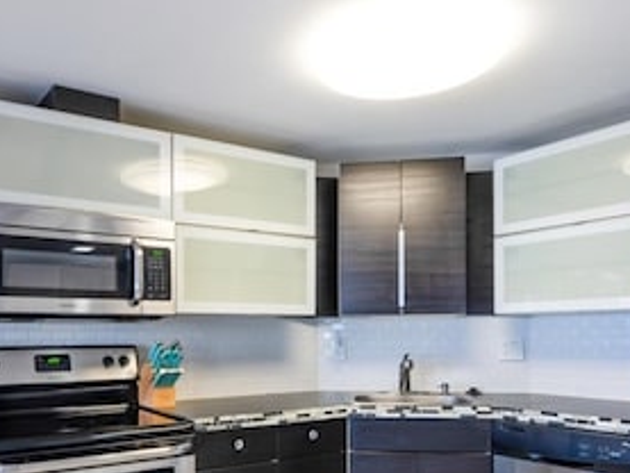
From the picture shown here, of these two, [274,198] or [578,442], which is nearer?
[578,442]

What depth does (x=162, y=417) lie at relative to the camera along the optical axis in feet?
7.36

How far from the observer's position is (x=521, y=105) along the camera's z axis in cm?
278

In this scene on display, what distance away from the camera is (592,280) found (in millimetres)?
2675

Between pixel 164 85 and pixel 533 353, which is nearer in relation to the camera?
pixel 164 85

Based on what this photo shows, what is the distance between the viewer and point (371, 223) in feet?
10.2

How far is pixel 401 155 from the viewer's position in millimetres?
3530

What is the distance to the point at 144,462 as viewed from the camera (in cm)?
198

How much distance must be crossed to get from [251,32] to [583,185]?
63.9 inches

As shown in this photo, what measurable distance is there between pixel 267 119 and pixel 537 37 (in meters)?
1.16

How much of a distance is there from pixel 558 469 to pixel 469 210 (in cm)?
133

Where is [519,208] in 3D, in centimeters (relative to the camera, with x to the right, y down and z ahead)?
(96, -11, 299)

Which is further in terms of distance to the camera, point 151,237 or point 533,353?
point 533,353

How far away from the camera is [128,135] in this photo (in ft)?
7.88

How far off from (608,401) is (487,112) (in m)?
1.44

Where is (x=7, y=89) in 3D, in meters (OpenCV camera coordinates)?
(-1.24, -0.57, 2.34)

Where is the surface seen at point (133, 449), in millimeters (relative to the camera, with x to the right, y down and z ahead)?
(-662, 770, 1962)

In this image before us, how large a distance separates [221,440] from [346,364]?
1.22m

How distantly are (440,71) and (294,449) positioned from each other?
61.7 inches

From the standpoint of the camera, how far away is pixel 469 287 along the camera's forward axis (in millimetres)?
3083

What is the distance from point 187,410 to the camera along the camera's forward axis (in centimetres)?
245
